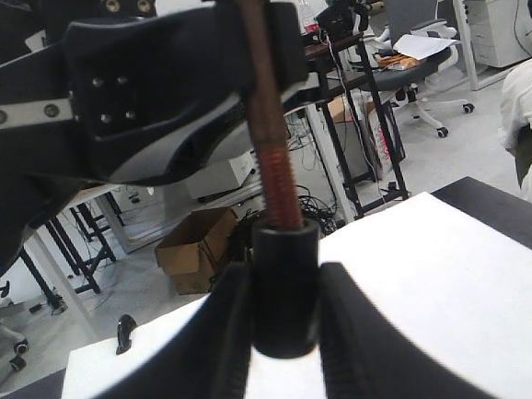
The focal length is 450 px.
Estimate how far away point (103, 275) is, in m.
2.682
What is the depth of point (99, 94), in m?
0.145
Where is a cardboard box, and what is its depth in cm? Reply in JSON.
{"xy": [192, 253], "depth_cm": 198.3}
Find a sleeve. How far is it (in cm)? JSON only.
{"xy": [514, 120], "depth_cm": 144.8}
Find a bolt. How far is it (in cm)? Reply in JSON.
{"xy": [2, 117], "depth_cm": 14.4}
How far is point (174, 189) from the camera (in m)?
3.585
